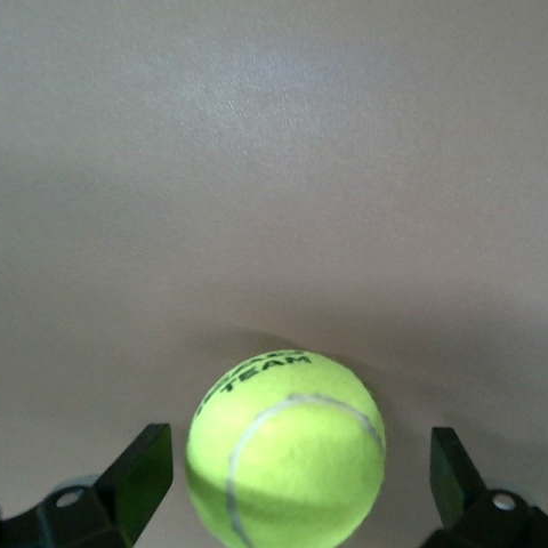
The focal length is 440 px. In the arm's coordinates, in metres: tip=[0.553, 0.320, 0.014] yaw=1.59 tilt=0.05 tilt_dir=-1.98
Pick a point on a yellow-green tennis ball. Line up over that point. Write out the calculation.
Yellow-green tennis ball: pixel (287, 442)
Where the gripper would land: (304, 436)
Error right in the picture ≈ -0.002 m
Error up in the picture ≈ 0.013 m
Picture right, in the arm's axes = (cos(yaw), sin(yaw)) = (cos(1.59), sin(1.59)) = (-0.019, 1.000)
Picture up, in the arm's axes = (-sin(yaw), cos(yaw)) = (-1.000, -0.019)
Move = error right · picture right + error up · picture up = -0.002 · (-0.019, 1.000) + 0.013 · (-1.000, -0.019) = (-0.013, -0.002) m
Target = tip + move = (0.553, 0.320) + (-0.013, -0.002) = (0.540, 0.318) m
Length of the move = √((-0.013)² + (-0.002)²) = 0.013 m
Lined up before the move (within 0.02 m)? 0.013 < 0.02, so yes
